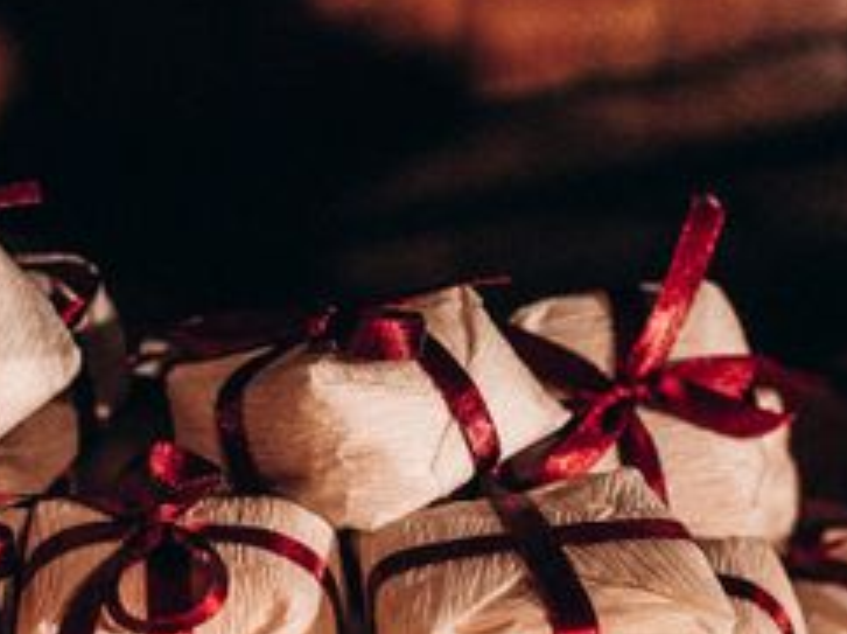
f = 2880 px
What does the corn husk wrapper at (369, 415) measure lengthwise (cm)? -> 6.0
